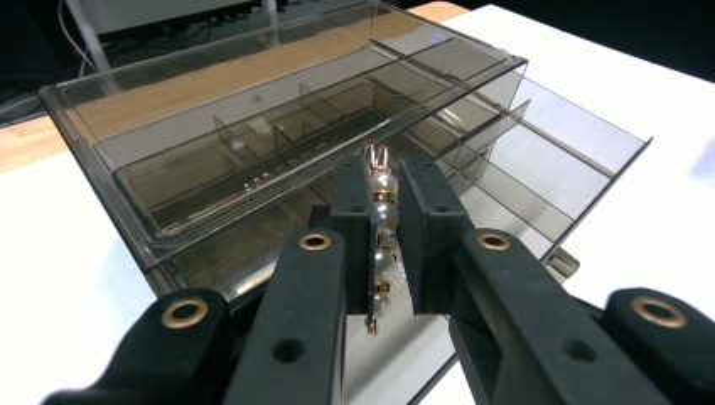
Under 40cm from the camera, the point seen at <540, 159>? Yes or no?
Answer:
yes
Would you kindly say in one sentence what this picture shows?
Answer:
A black robotic gripper holds a small pearl-beaded ornament in front of a see-through, smoky-grey compartment box on a white surface.
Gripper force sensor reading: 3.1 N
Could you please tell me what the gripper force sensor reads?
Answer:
3.1 N
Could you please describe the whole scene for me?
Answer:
A black two-fingered gripper is holding a gold-coloured piece with pearl-like beads. Behind it, a translucent smoky-grey organiser with divided compartments sits on a white surface, with part of it extending out to the right. The background is dark, with some cables and a strip of wood-coloured surface visible.
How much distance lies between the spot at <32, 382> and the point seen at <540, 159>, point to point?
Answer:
30.4cm
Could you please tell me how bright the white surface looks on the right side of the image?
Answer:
Very bright, almost washed out.
